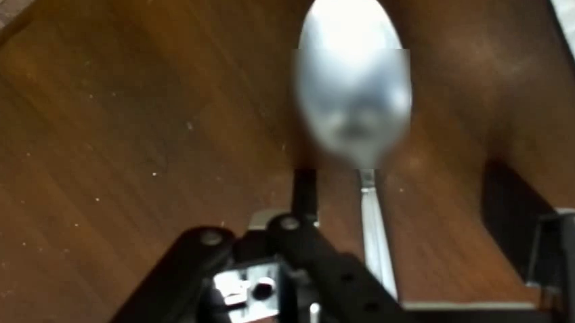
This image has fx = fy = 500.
Is the spot at pixel 424,296 more remote from the camera than the spoon at pixel 354,74?
=> Yes.
Depth of the spot at pixel 69,260 from the viewer? I need it in cm.
=> 19.6 cm.
Compared with the spot at pixel 516,53, is the spot at pixel 91,294 farther from the camera?
=> Yes.
depth of the spot at pixel 189,32
I need it in cm.
=> 16.1 cm.
What's the 3D distance the spoon at pixel 354,74 to the spot at pixel 189,32? I need it in cm.
=> 5.7 cm.
How far away from the viewer does the spot at pixel 398,265 sit? I need it in cm.
=> 18.2 cm.
